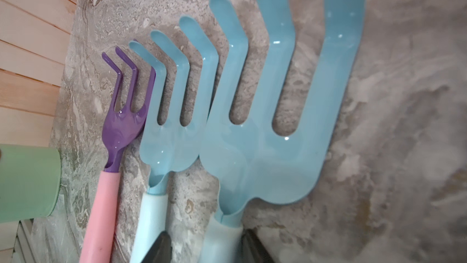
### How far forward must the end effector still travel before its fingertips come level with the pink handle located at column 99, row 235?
4.6 centimetres

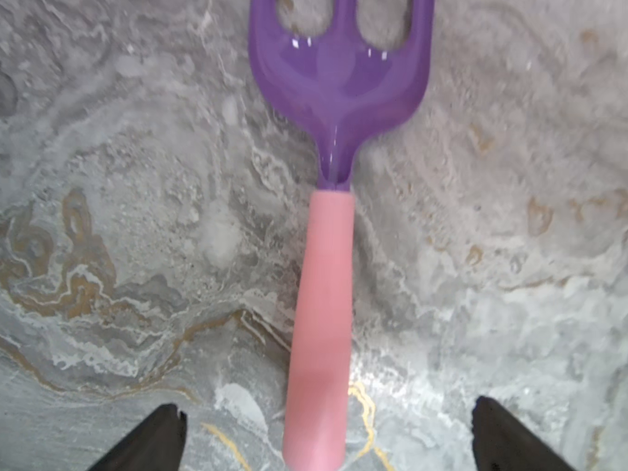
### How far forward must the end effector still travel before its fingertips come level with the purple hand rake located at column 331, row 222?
4.0 centimetres

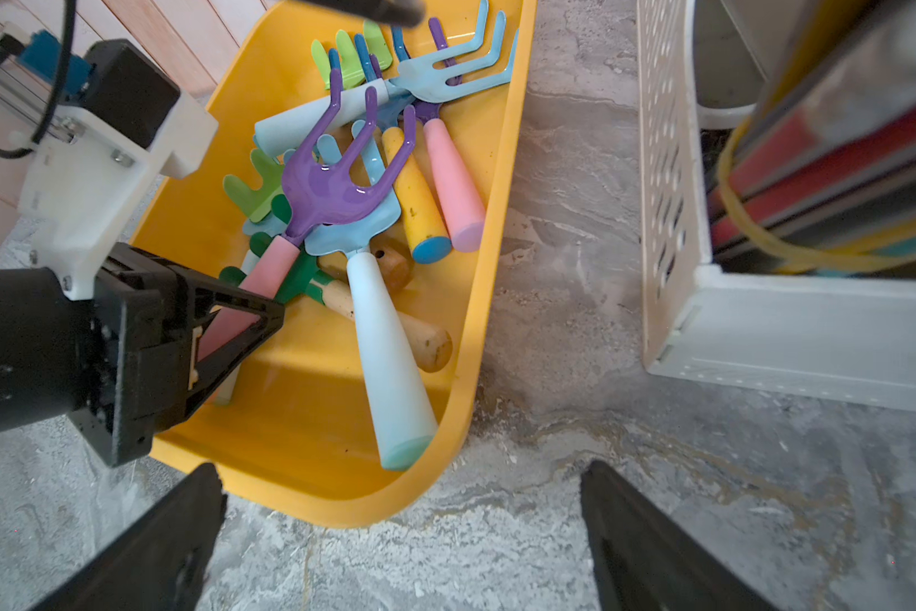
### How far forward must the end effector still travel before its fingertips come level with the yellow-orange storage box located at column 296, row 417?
10.6 centimetres

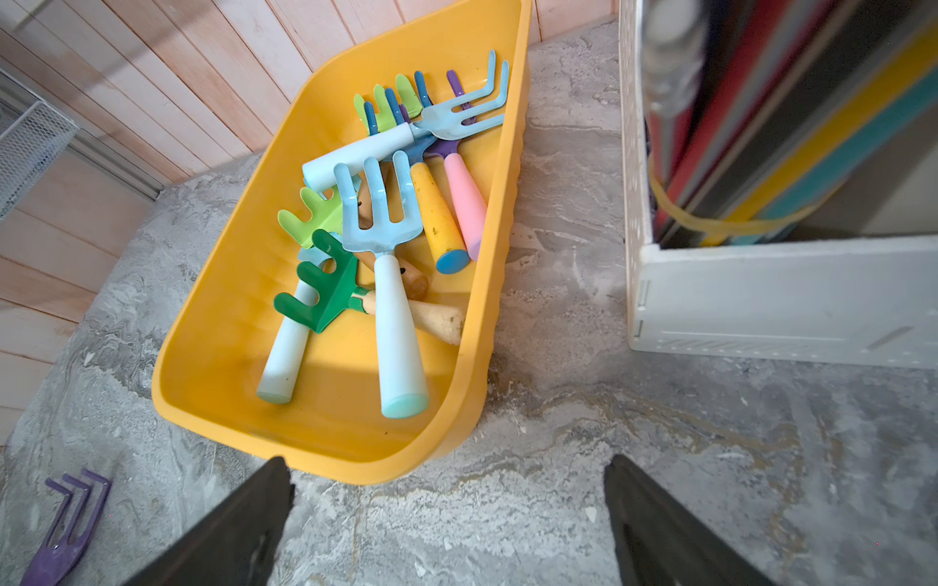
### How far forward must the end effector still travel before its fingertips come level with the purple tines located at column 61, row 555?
9.6 centimetres

